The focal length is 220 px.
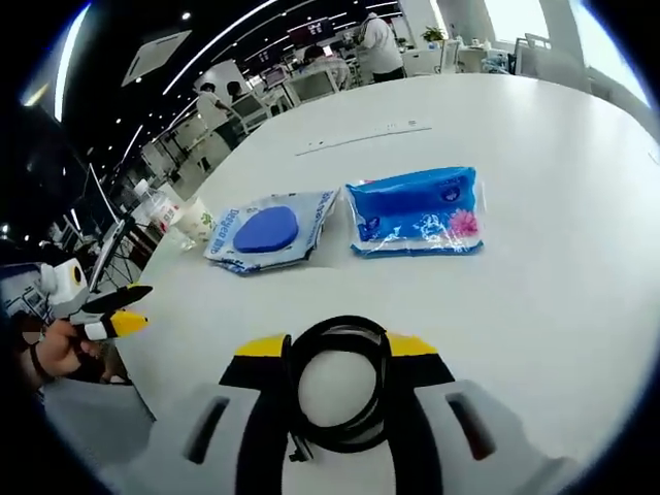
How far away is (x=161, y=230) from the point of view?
33.3 cm

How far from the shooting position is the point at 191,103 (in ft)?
12.18

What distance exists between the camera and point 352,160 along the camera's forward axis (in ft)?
1.13

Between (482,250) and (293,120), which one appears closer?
(482,250)

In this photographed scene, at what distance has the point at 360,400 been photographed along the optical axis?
0.13 metres

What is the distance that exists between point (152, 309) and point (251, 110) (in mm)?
2831

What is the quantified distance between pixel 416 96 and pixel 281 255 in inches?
22.40

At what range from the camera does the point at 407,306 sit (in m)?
0.16

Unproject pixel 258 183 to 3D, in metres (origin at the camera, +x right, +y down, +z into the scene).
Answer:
(-0.161, -0.130, 0.437)

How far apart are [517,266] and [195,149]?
218.67 inches

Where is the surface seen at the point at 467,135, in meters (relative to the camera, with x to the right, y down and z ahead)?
(0.223, -0.180, 0.281)

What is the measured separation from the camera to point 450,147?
27.5cm

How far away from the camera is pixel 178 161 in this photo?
415.0 centimetres

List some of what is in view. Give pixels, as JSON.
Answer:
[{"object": "black cable coil", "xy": [334, 396]}]

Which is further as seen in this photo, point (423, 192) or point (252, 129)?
point (252, 129)

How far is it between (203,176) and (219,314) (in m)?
4.88

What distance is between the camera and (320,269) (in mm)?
223

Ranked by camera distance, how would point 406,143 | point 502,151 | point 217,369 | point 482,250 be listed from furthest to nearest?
point 406,143, point 502,151, point 217,369, point 482,250
